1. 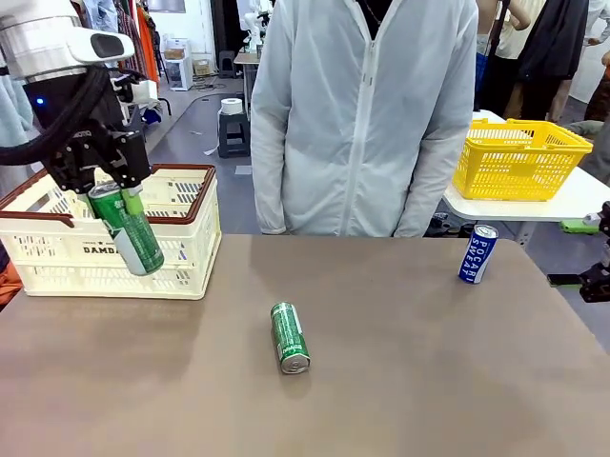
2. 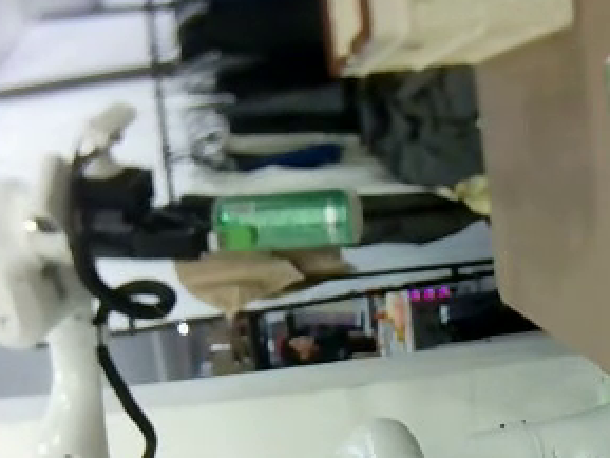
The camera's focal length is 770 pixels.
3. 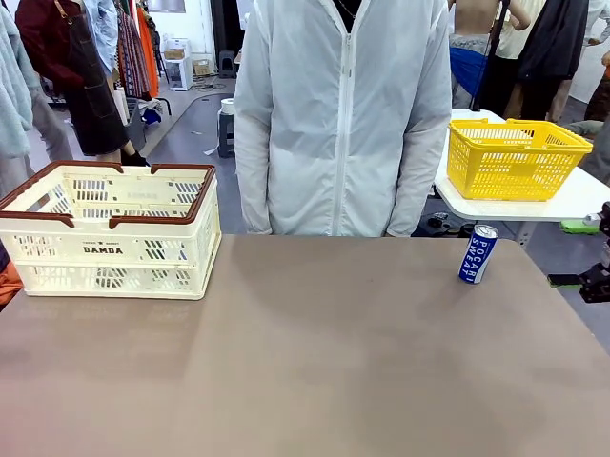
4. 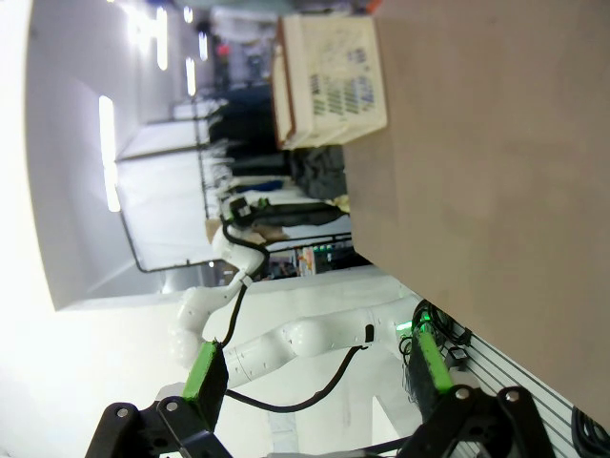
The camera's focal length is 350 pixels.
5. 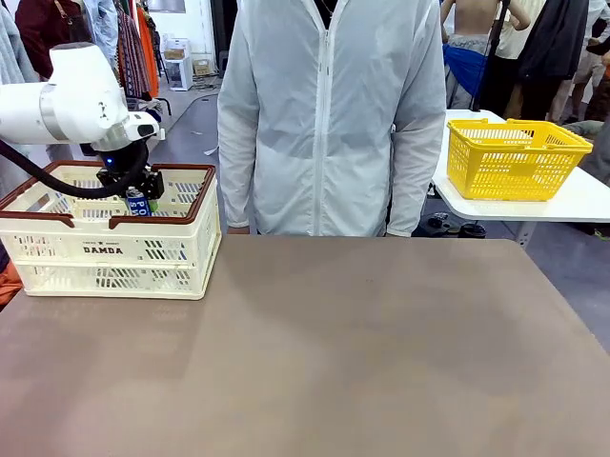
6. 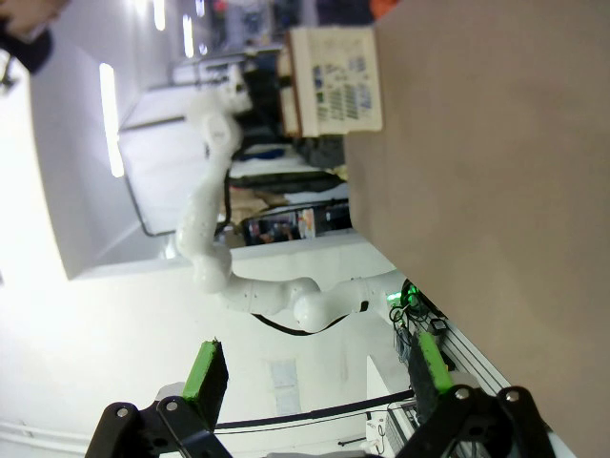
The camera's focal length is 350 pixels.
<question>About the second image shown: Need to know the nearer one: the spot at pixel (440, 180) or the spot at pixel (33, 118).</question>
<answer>In the comparison between the spot at pixel (440, 180) and the spot at pixel (33, 118), the closer to the camera is the spot at pixel (440, 180).</answer>
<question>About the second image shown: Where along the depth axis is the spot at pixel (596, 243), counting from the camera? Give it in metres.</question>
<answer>The spot at pixel (596, 243) sits 0.69m from the camera.</answer>
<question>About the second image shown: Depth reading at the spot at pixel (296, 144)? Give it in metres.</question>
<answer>The distance from the camera to the spot at pixel (296, 144) is 1.89m.</answer>
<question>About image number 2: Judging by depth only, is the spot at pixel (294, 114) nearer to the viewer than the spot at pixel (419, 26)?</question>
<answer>nope</answer>
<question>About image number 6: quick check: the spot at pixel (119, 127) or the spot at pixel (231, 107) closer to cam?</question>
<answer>Comparing the spot at pixel (119, 127) with the spot at pixel (231, 107), the nearer to the camera is the spot at pixel (231, 107).</answer>
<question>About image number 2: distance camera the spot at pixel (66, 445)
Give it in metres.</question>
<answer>Seen from the camera, the spot at pixel (66, 445) lies at a depth of 0.79m.</answer>
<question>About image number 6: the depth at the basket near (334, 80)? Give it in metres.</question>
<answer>The camera is separated from the basket near (334, 80) by 0.72m.</answer>
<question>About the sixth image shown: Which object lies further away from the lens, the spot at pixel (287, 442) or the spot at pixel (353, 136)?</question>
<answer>From the camera's viewpoint, the farther of the spot at pixel (287, 442) and the spot at pixel (353, 136) is the spot at pixel (287, 442).</answer>
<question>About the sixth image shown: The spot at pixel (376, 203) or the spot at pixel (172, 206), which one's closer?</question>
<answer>In the comparison between the spot at pixel (172, 206) and the spot at pixel (376, 203), the closer to the camera is the spot at pixel (376, 203).</answer>
